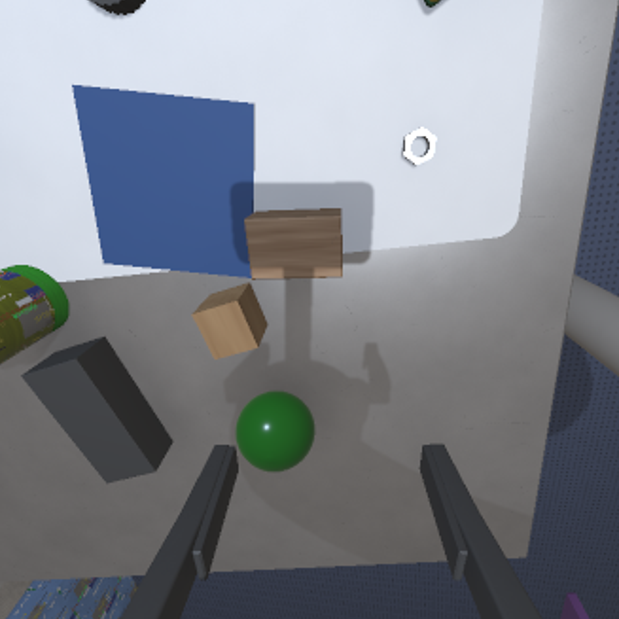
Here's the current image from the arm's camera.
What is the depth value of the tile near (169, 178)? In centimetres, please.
23.1 cm
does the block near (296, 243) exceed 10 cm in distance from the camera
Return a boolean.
True
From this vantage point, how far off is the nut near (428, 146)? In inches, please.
8.3 in
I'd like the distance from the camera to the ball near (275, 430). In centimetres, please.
23.6 cm
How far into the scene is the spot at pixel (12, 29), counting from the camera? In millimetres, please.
213 mm
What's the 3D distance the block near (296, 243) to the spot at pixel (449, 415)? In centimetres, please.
18.3 cm
